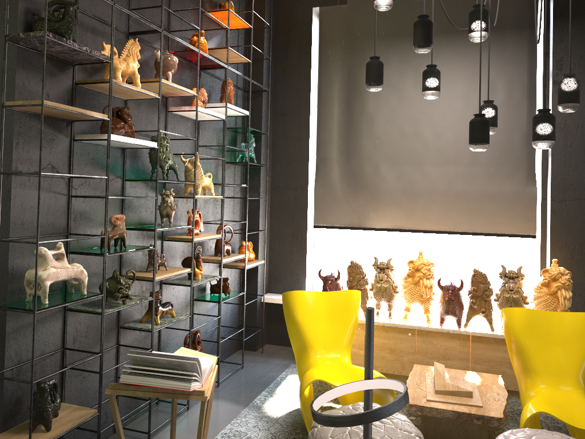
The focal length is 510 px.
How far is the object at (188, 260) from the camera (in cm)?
412.0
